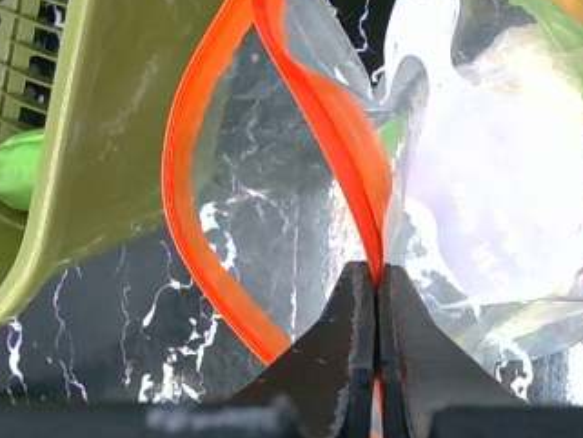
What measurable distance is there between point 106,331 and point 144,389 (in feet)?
0.149

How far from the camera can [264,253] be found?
16.79 inches

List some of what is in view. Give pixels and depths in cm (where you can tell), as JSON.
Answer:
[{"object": "white cauliflower", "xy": [514, 100]}, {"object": "green leaf", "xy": [567, 44]}, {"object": "white label", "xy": [478, 215]}, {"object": "basket", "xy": [160, 17], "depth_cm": 29.0}]

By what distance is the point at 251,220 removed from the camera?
42.6cm

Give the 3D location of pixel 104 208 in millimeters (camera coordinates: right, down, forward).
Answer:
(-77, -5, 309)

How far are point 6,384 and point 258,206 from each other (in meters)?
0.245

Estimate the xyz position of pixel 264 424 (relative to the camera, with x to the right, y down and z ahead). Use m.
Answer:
(-0.001, 0.010, 0.037)

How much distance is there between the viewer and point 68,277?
0.492 m

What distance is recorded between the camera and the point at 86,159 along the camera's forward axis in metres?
0.278

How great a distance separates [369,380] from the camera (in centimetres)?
9.1

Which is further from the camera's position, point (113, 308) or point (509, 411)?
point (113, 308)

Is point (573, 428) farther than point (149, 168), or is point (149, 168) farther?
point (149, 168)

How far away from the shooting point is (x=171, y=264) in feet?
1.498

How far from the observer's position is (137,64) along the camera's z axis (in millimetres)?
286

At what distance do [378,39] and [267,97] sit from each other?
7.1cm

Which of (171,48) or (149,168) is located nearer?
(171,48)

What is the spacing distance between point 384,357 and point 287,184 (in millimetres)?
317

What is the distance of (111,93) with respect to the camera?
10.88 inches
